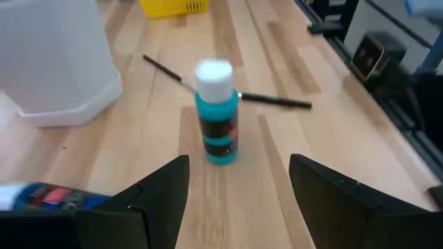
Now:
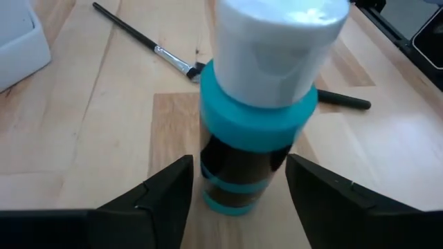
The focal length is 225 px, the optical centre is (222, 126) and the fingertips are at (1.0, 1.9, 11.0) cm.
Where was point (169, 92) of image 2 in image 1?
[190, 105]
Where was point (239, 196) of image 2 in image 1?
[221, 147]
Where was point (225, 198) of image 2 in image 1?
[214, 150]
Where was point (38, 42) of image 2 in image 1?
[118, 83]
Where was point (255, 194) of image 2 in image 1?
[229, 145]
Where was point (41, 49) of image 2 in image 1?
[119, 86]
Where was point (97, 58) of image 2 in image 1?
[148, 88]
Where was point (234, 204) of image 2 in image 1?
[221, 154]
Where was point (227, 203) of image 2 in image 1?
[217, 153]
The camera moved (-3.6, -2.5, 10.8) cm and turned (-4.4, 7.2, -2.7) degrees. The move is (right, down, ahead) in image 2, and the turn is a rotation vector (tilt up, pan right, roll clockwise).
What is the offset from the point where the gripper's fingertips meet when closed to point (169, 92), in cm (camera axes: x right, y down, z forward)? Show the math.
In image 1: (190, 105)
Lens distortion: small
Corrected for the turn = (190, 105) rotated by (4.4, -7.2, 2.7) degrees = (161, 84)
Disparity in x = 161 - 169 = -8 px, too small to triangulate
Estimated depth ≈ 16.4 cm
Right of the camera = (x - centre x) × depth / focal length = (169 - 222) × 16.4 / 225 = -3.9 cm
Down from the camera = (y - centre y) × depth / focal length = (92 - 126) × 16.4 / 225 = -2.5 cm
Offset = (right, down, depth) - fingertips = (-3.9, -2.5, 16.4) - (1.0, 1.9, 11.0) = (-4.9, -4.4, 5.4) cm
Between the fingers? no
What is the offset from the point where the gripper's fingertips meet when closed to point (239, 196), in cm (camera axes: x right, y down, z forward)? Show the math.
In image 1: (221, 147)
Lens distortion: small
Corrected for the turn = (221, 147) rotated by (4.4, -7.2, 2.7) degrees = (192, 129)
Disparity in y = 129 - 196 = -67 px
Pixels from centre = 129 - 126 = 3 px
Depth = (focal length × move down - pixels from centre × move ahead) / disparity = (225 × (-2.5) - 3 × 10.8) / (-67) = (-562.5 - 32.4) / (-67) = -594.9 / (-67) = 8.9 cm
Right of the camera = (x - centre x) × depth / focal length = (239 - 222) × 8.9 / 225 = 0.7 cm
Down from the camera = (y - centre y) × depth / focal length = (196 - 126) × 8.9 / 225 = 2.8 cm
Offset = (right, down, depth) - fingertips = (0.7, 2.8, 8.9) - (1.0, 1.9, 11.0) = (-0.3, 0.9, -2.1) cm
Between the fingers? yes
